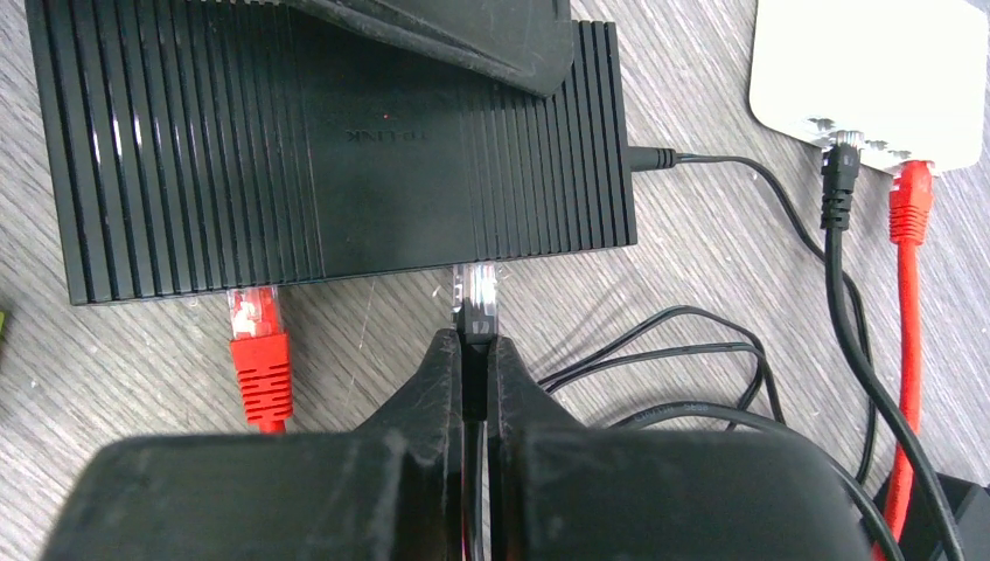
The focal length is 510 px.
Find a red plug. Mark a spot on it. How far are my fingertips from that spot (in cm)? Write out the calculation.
Where the fingertips would meet: at (478, 348), depth ≈ 14.9 cm
Red plug: at (259, 345), depth ≈ 12.3 cm
Ahead = object depth - fingertip depth = 12.3 - 14.9 = -2.6 cm
Right of the fingertips ≈ -5.3 cm
Down from the fingertips ≈ -0.4 cm
Straight-line distance = sqrt(ahead^2 + right^2 + down^2) = sqrt((-2.6)^2 + (-5.3)^2 + (-0.4)^2) = 5.9 cm
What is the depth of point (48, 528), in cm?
12.2
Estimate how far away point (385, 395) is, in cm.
15.0
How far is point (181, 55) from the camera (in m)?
0.109
